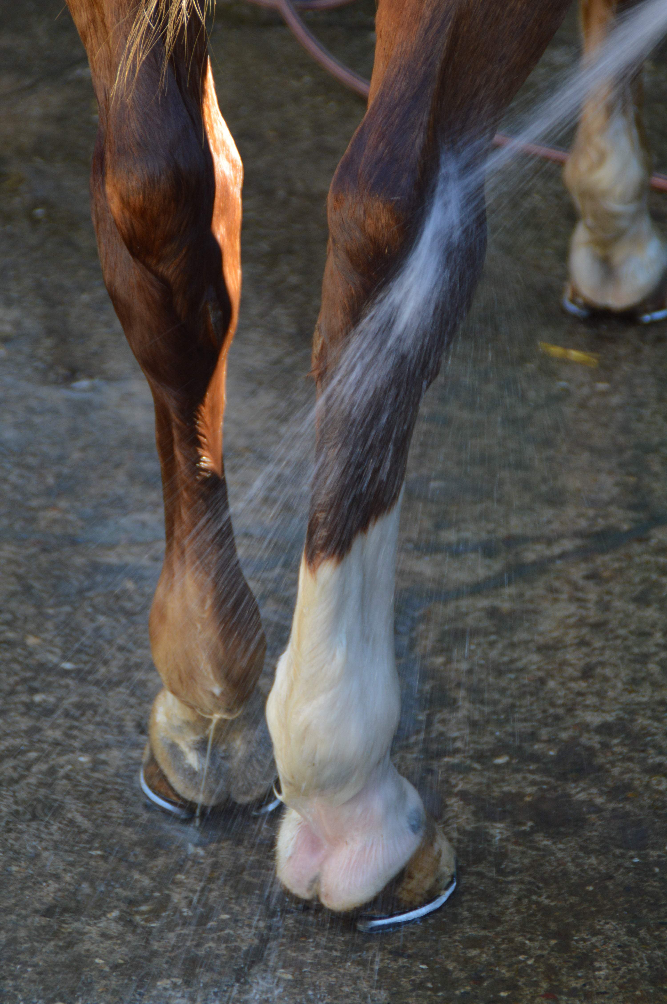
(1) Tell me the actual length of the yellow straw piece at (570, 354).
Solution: roughly 0.06 metres
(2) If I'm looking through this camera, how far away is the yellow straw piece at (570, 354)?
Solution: roughly 1.58 metres
